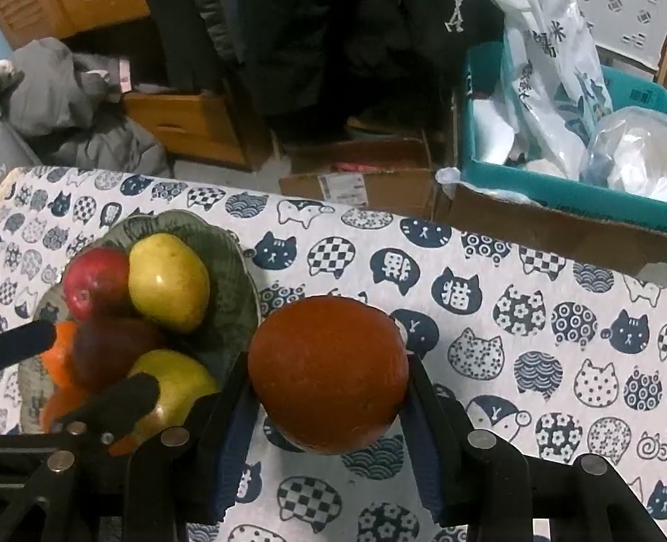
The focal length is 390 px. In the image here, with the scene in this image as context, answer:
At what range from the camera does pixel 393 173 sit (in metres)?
0.635

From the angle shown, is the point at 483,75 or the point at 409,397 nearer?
the point at 409,397

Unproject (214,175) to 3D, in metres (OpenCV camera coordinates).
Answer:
(-0.292, -0.234, 0.911)

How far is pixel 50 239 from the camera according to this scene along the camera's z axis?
14.88 inches

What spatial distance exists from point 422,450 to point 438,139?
67.2cm

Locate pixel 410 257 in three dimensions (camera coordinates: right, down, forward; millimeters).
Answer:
(58, -10, 292)

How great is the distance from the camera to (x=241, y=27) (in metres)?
0.421

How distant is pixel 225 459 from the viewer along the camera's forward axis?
74 millimetres

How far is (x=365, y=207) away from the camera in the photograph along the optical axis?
679 mm

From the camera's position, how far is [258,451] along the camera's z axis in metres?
0.232

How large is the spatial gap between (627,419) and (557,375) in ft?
0.251

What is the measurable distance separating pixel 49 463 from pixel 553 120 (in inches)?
20.25

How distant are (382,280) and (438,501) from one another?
0.219 m

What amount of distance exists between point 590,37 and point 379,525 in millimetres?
614

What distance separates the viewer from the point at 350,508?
8.37 inches

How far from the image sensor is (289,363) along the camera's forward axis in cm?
9.4

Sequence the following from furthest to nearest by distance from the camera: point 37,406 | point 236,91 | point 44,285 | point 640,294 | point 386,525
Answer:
point 236,91, point 44,285, point 37,406, point 640,294, point 386,525

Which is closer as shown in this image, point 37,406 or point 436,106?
point 37,406

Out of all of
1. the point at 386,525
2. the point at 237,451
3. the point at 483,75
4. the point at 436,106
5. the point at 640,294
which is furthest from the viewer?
the point at 436,106

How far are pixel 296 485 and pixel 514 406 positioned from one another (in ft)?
0.510

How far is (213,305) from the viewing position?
30.7cm

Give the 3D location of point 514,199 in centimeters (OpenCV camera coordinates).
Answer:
(19.6, -7.7, 38.8)

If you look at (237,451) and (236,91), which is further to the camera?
(236,91)
